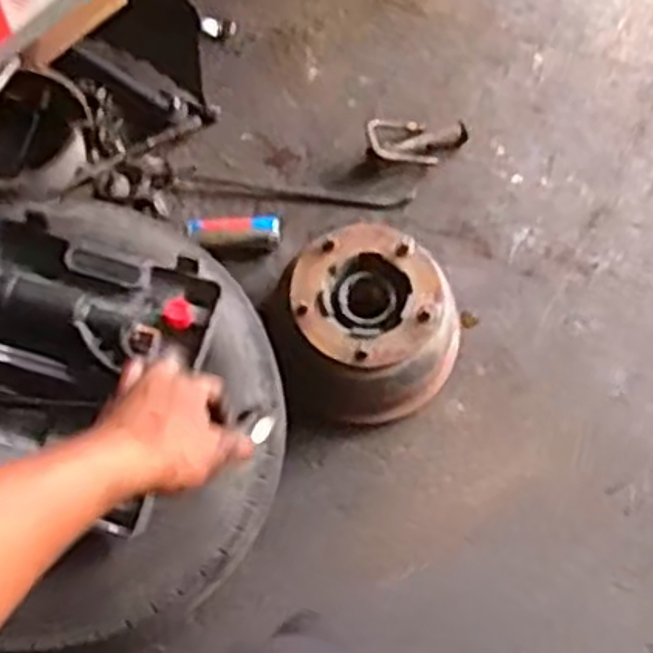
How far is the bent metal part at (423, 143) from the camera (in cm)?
174.1
